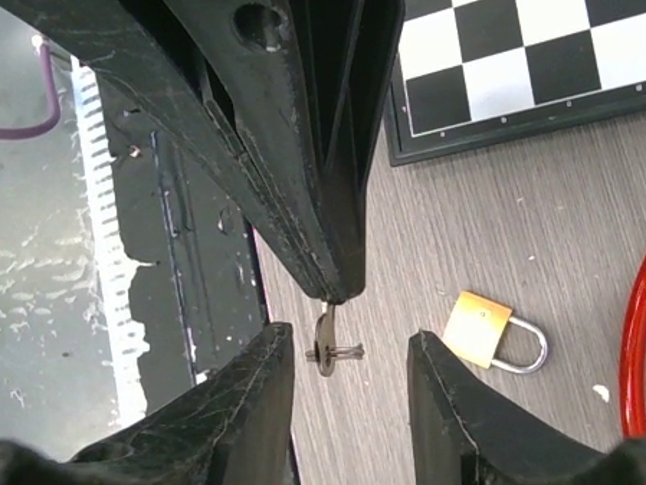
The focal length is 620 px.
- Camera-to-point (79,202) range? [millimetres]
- roughly 489 millimetres
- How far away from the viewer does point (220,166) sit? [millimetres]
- roughly 135 millimetres
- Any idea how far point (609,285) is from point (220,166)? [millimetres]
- roughly 269 millimetres
